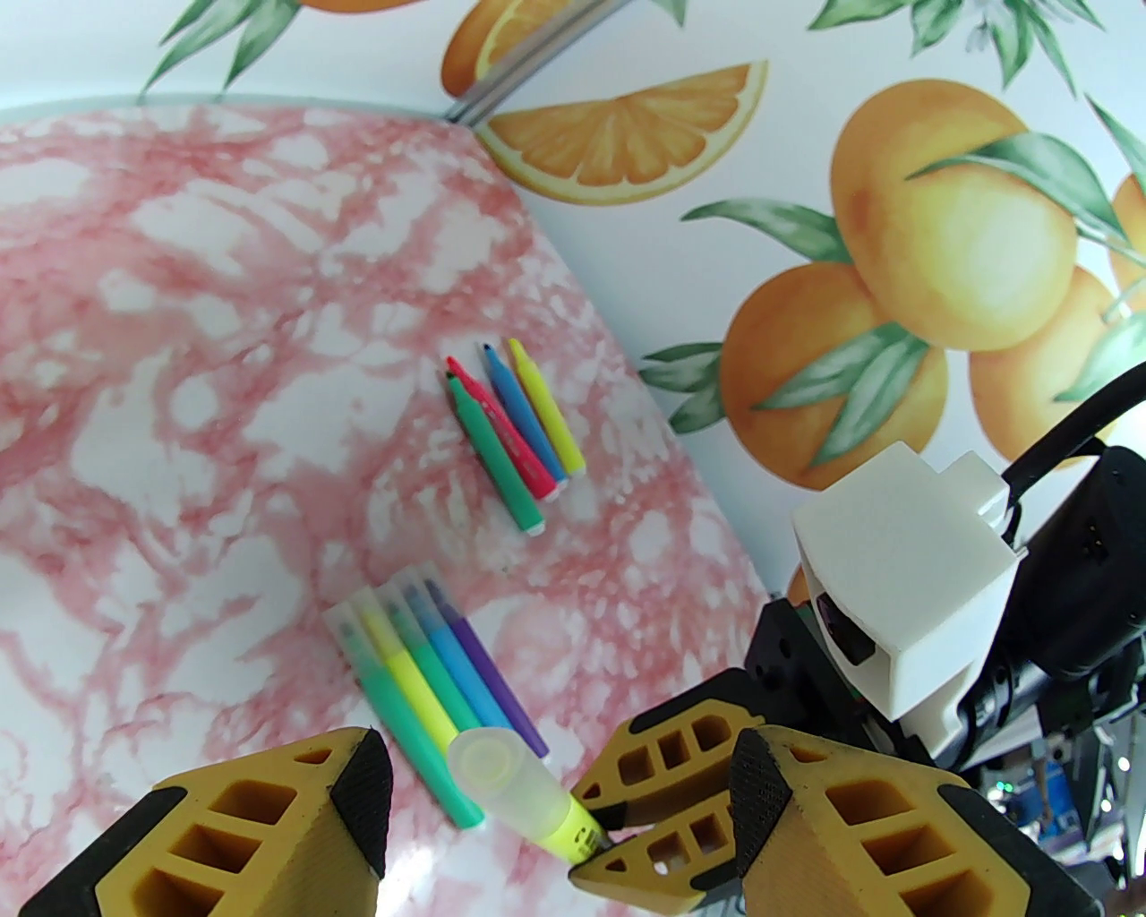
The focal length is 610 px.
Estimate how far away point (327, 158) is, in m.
0.404
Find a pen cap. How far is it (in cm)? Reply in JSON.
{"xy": [495, 768], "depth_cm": 10.1}
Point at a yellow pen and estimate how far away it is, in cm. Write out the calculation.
Location: (534, 387)
Opposite edges: (510, 339), (580, 475)
Size in pixels = √((580 − 510)² + (475 − 339)²) = 153 px
Physical size ≈ 12.2 cm
Depth = focal length × physical size ÷ size in pixels = 610 × 12.2 ÷ 153 = 48.6 cm
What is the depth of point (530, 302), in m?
0.547
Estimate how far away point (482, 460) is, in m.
0.398
